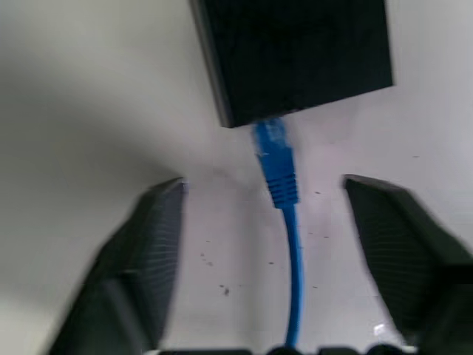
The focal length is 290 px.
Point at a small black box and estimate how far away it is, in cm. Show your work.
Position in the image: (295, 52)
Edge pixels: (206, 65), (386, 20)
Size in pixels = sqrt((386 - 206)**2 + (65 - 20)**2) = 186 px
Physical size ~ 5.2 cm
Distance = focal length * physical size / size in pixels = 290 * 5.2 / 186 = 8.1 cm
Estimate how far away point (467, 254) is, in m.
0.06
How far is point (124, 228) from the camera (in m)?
0.07
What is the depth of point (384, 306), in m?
0.08
